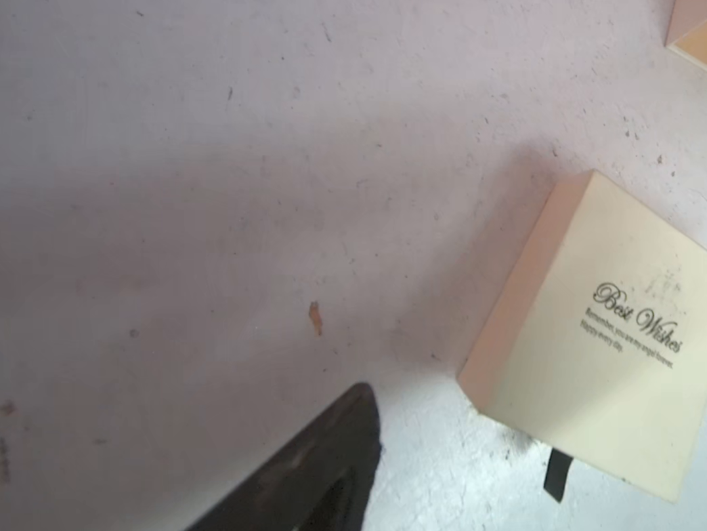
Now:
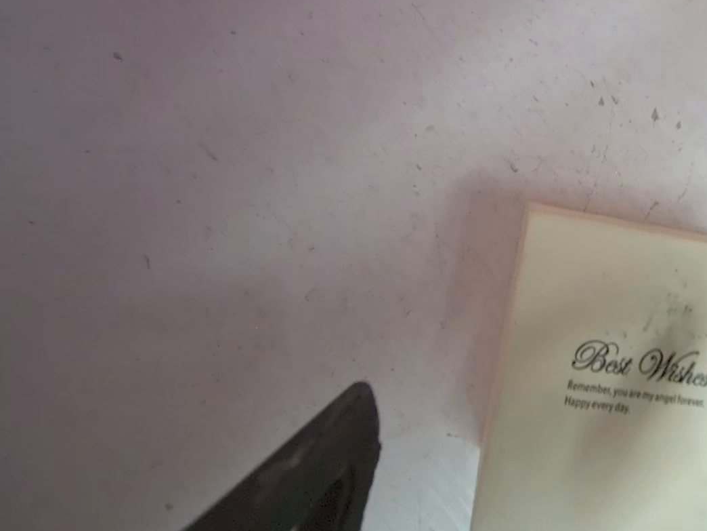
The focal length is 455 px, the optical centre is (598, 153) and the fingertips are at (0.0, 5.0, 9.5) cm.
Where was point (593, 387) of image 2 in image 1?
[602, 320]
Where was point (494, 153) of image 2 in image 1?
[544, 135]
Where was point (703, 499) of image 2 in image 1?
[655, 448]
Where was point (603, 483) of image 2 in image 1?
[589, 404]
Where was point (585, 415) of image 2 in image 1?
[591, 340]
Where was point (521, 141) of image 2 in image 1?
[565, 135]
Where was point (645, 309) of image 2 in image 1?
[650, 276]
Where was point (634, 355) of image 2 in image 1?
[635, 307]
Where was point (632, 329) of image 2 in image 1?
[638, 287]
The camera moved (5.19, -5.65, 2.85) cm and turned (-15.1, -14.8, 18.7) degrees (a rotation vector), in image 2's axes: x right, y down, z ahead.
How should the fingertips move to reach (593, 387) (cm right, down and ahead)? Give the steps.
In image 1: (602, 320)
Lens distortion: small
Corrected for the turn = (602, 320) rotated by (15.1, 14.8, -18.7) degrees = (752, 170)
Disparity in y = 170 - 387 = -217 px
Pixels from centre = 170 - 153 = 17 px
Depth = (focal length * move down - pixels from centre * move ahead) / disparity = (455 * (-5.65) - 17 * 2.85) / (-217) = (-2570.75 - 48.45) / (-217) = -2619.2 / (-217) = 12.1 cm
Right of the camera: about -0.1 cm
Down from the camera: about 5.8 cm
Offset = (right, down, depth) - fingertips = (-0.1, 5.8, 12.1) - (0.0, 5.0, 9.5) = (-0.1, 0.8, 2.6) cm
If I closed now, would that point be between the fingertips? no
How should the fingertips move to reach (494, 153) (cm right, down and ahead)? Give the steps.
In image 1: (544, 135)
Lens distortion: small
Corrected for the turn = (544, 135) rotated by (15.1, 14.8, -18.7) degrees = (638, 12)
Disparity in x = 638 - 494 = 144 px
Pixels from centre = 638 - 598 = 40 px
Depth = (focal length * move right - pixels from centre * move ahead) / disparity = (455 * 5.19 - 40 * 2.85) / 144 = (2361.45 - 114) / 144 = 2247.45 / 144 = 15.6 cm
Right of the camera = (x - centre x) * depth / focal length = (494 - 598) * 15.6 / 455 = -3.6 cm
Down from the camera = (y - centre y) * depth / focal length = (153 - 153) * 15.6 / 455 = 0.0 cm
Offset = (right, down, depth) - fingertips = (-3.6, 0.0, 15.6) - (0.0, 5.0, 9.5) = (-3.6, -5.0, 6.1) cm
If I closed now, would that point be between the fingertips? no
